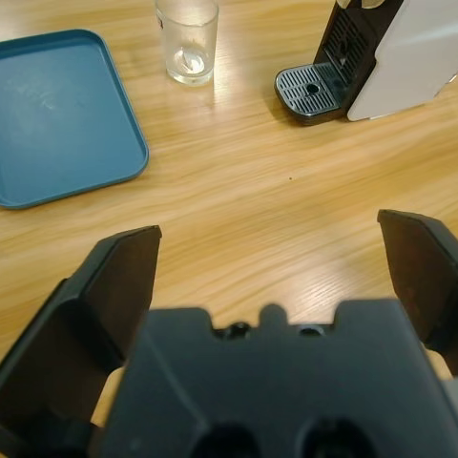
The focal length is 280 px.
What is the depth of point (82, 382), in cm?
7.6
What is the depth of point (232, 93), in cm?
40.5
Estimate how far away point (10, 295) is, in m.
0.274
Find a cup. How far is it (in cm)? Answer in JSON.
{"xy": [188, 40], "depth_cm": 33.6}
